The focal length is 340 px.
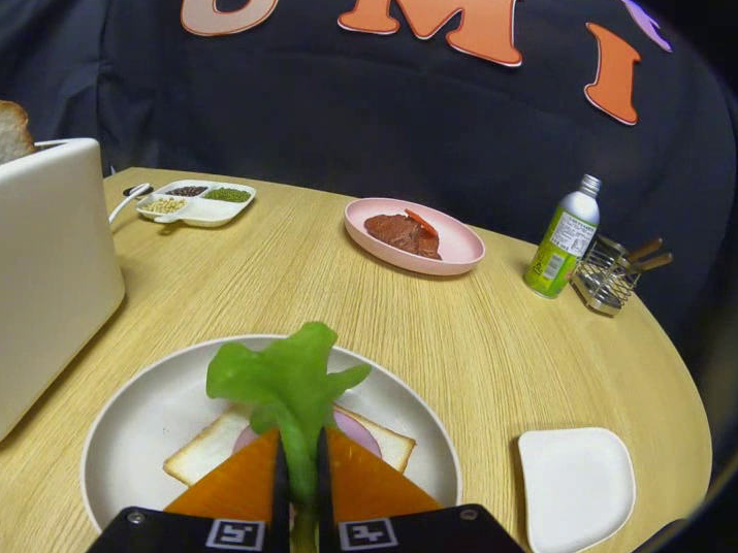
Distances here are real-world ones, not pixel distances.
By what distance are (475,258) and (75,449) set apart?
48.9 cm

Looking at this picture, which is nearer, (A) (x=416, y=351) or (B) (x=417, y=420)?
(B) (x=417, y=420)

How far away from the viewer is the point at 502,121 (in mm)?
589

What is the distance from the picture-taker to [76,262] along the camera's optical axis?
157 millimetres

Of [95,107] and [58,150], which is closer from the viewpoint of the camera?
[58,150]

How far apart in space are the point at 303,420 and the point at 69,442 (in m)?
0.147

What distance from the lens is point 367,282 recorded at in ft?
1.230

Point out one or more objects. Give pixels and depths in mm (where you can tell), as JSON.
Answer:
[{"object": "leafy greens", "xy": [287, 387]}, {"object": "bread", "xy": [200, 452], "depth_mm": 128}, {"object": "round plate", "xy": [140, 426], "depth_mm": 136}]

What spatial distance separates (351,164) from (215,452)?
686 millimetres

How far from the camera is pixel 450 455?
0.162 metres

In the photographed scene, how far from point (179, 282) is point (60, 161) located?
0.629ft

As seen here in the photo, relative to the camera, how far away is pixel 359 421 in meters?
0.181

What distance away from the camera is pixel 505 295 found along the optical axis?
0.425m

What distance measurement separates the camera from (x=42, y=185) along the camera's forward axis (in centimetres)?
11.1

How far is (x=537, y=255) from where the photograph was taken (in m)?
0.457

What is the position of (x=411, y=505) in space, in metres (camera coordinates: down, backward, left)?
(0.076, -0.077, -0.017)

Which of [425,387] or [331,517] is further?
[425,387]

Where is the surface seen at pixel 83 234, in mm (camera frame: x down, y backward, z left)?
(-35, -159, 180)
